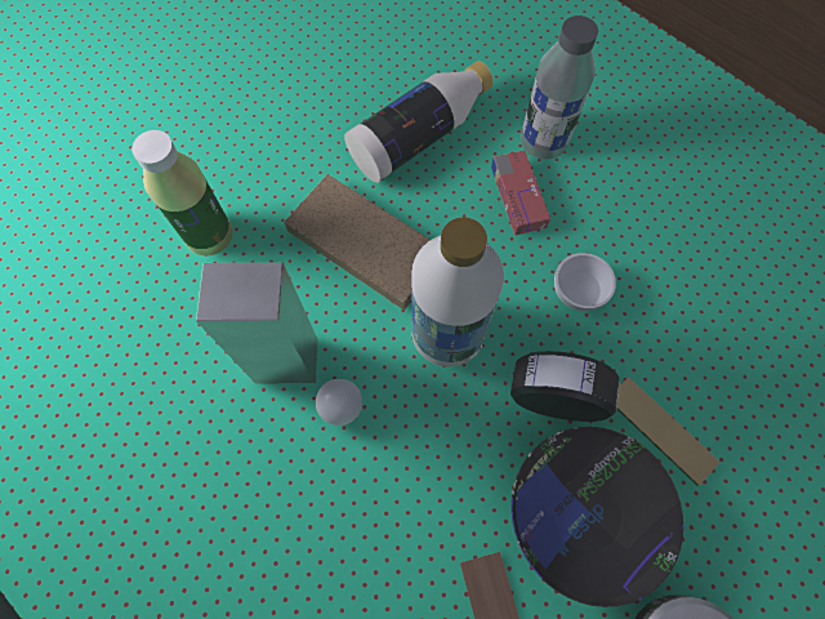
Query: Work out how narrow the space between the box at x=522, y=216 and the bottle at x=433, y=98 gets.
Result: 50 mm
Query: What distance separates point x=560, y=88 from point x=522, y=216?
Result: 119 mm
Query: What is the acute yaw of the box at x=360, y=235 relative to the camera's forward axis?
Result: 54 degrees
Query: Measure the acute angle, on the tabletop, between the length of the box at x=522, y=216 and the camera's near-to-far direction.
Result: 14 degrees
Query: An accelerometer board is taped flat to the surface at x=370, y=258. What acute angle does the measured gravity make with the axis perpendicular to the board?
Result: 0 degrees
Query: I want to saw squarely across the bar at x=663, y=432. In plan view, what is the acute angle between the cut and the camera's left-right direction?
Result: 43 degrees
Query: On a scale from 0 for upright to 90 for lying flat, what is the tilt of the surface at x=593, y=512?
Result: 90 degrees
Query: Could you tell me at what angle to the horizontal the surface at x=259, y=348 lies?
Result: 90 degrees
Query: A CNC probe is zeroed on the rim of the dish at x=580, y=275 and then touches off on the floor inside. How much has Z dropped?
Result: 21 mm
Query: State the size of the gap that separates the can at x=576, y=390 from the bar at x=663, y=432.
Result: 17 mm
